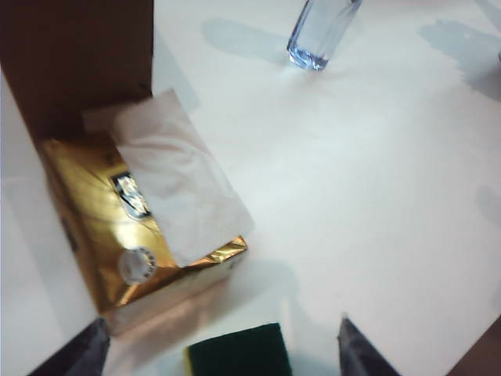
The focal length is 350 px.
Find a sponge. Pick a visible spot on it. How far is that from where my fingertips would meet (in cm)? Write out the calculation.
Where the fingertips would meet: pixel (222, 331), depth ≈ 9.5 cm
Sponge: pixel (254, 352), depth ≈ 24.8 cm
Forward = object depth - fingertip depth = 24.8 - 9.5 = 15.3 cm
Right of the fingertips ≈ 0.8 cm
Down from the fingertips ≈ 7.6 cm
Distance = √(forward² + right² + down²) = √(15.3² + 0.8² + 7.6²) = 17.1 cm
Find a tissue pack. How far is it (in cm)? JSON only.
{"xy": [135, 280], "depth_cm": 21.9}
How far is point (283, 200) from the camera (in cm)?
35.7
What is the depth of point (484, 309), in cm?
35.8
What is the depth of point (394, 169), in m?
0.43
